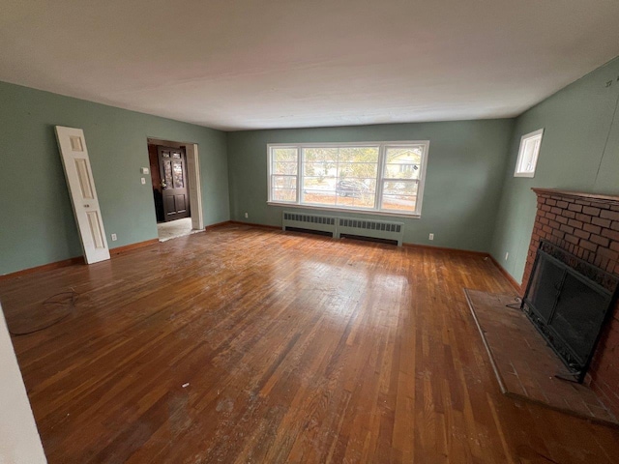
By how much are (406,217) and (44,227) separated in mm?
5860

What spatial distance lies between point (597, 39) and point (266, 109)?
3.51m

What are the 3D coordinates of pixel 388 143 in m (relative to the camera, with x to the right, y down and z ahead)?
(1.56, -1.75, 4.99)

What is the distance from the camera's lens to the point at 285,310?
2.70 meters

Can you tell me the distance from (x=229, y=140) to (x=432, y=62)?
211 inches

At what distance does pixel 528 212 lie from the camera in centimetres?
323

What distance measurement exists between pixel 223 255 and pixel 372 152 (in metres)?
3.56

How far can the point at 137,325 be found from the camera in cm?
238

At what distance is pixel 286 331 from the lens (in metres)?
2.36

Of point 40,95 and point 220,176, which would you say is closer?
point 40,95

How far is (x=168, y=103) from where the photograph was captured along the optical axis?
147 inches

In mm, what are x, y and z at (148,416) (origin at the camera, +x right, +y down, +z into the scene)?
(-976, 1117, 1528)

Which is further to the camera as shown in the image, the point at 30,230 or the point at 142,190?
the point at 142,190

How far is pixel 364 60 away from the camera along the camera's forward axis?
7.14 feet

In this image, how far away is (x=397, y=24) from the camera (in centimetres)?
165

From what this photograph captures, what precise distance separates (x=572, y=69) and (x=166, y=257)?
5464 millimetres

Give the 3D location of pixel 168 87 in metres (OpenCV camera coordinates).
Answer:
(-1.66, -1.70, 2.97)

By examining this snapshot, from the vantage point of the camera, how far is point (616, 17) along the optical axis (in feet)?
4.98

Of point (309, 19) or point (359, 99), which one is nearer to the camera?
point (309, 19)

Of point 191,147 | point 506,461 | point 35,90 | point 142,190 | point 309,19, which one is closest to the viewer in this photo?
point 506,461

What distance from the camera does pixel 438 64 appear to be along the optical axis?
2.22m

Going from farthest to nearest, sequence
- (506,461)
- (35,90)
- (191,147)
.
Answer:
(191,147), (35,90), (506,461)

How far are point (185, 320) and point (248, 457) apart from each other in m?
1.50
